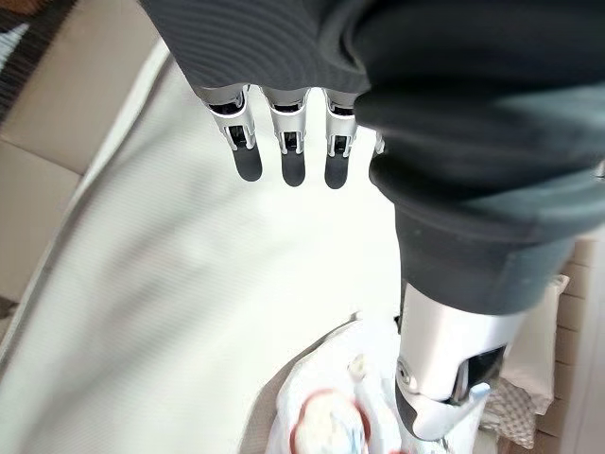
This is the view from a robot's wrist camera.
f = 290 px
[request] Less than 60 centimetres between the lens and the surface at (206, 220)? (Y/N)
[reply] Y
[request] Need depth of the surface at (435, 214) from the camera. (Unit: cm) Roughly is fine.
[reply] 6 centimetres or so.
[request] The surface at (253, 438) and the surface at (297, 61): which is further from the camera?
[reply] The surface at (253, 438) is the farther one.
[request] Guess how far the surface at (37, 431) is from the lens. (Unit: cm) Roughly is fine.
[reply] Approximately 27 centimetres.
